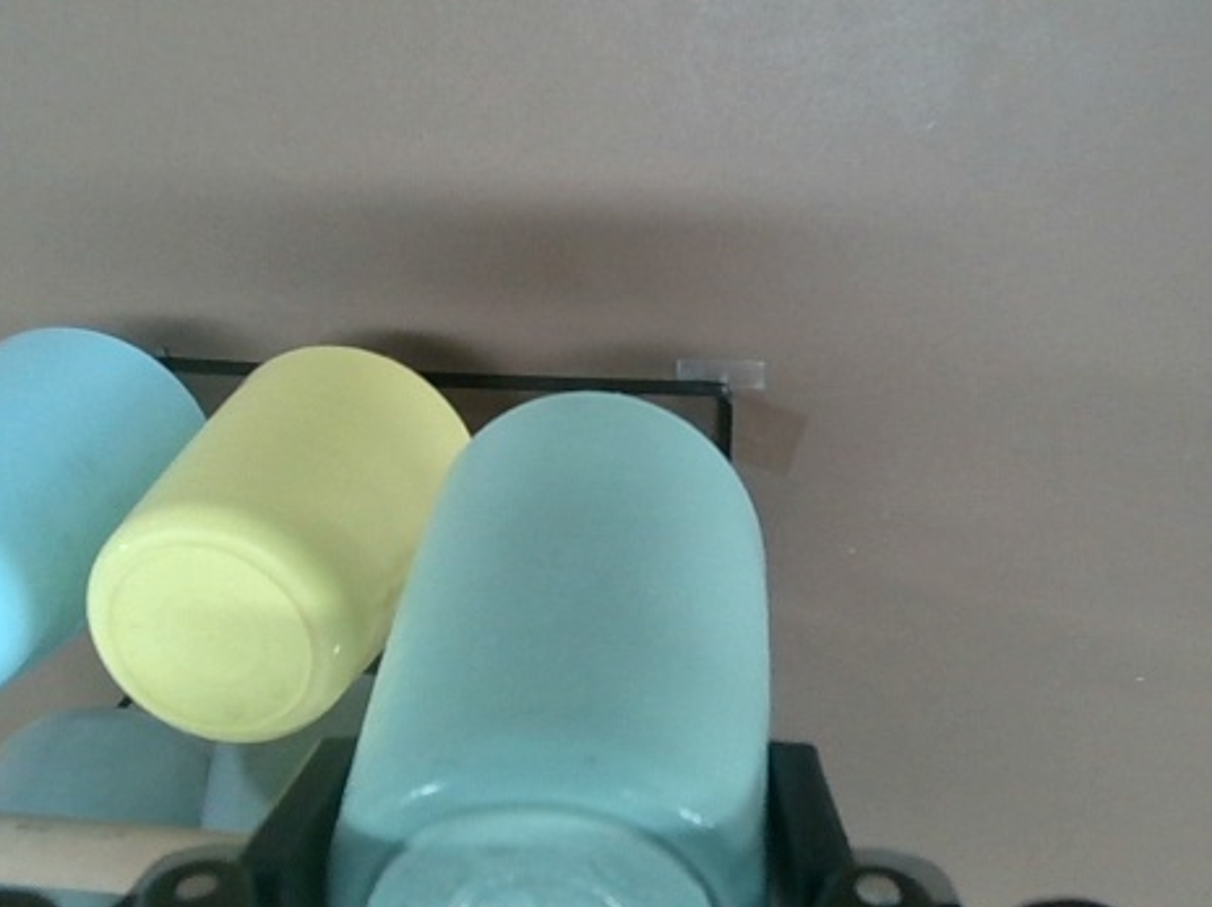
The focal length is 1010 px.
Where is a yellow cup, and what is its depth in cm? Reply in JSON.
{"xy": [248, 587], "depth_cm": 20.1}
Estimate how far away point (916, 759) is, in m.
0.393
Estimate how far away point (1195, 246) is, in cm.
32.7
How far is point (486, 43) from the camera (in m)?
0.321
